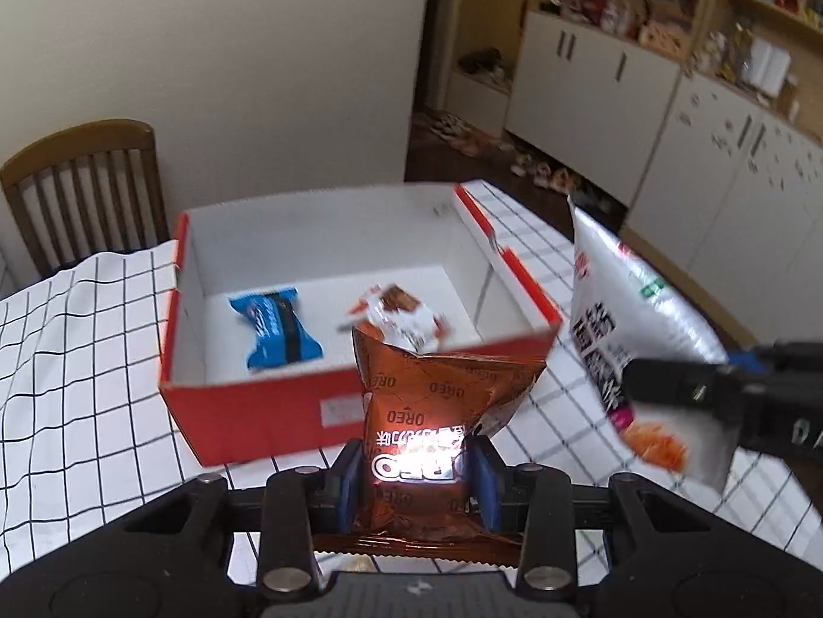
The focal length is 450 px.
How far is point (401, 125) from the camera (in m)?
1.271
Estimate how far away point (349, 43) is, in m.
0.987
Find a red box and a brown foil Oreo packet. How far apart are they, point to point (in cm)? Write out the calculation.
Red box: at (332, 244), depth: about 44.2 cm
Brown foil Oreo packet: at (424, 402), depth: about 13.9 cm
Difference across the image: about 14.8 cm
Depth difference = 44.2 - 13.9 = 30.3 cm
Straight-line distance = sqrt(difference across the image^2 + depth difference^2) = sqrt(14.8^2 + 30.3^2) = 33.7 cm
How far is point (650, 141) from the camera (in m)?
1.700
